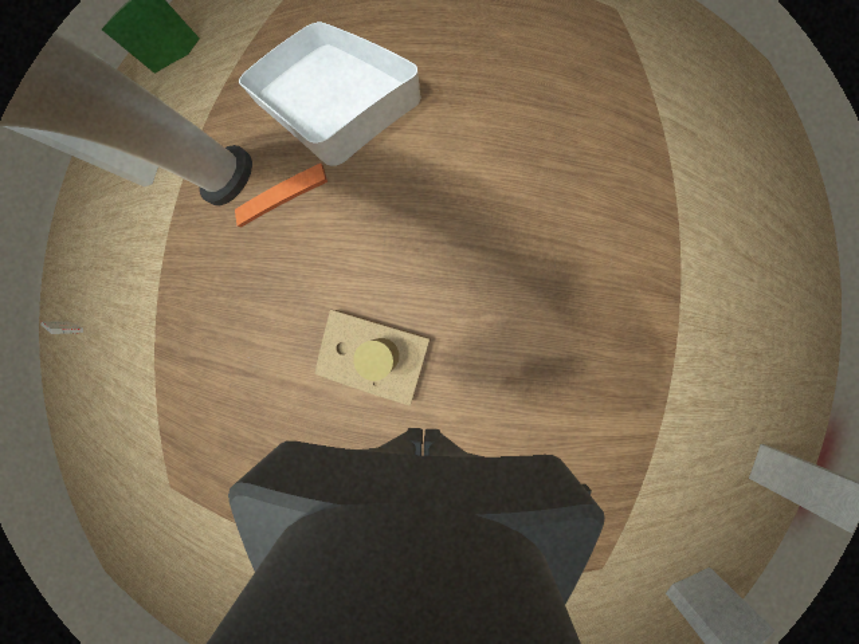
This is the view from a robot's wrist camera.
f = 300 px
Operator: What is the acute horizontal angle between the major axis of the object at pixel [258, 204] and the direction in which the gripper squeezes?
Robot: Approx. 22 degrees
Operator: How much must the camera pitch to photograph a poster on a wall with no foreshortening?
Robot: Approx. 88 degrees
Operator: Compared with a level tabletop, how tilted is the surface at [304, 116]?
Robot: Approx. 0 degrees
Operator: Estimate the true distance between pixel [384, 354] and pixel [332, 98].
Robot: Approx. 14 in
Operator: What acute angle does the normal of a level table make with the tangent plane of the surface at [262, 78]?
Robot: Approx. 1 degree
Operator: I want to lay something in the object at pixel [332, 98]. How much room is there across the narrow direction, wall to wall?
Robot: Approx. 6 in
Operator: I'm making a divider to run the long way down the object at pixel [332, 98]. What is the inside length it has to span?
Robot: Approx. 9 in
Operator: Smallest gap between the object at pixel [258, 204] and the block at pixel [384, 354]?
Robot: Approx. 6 in
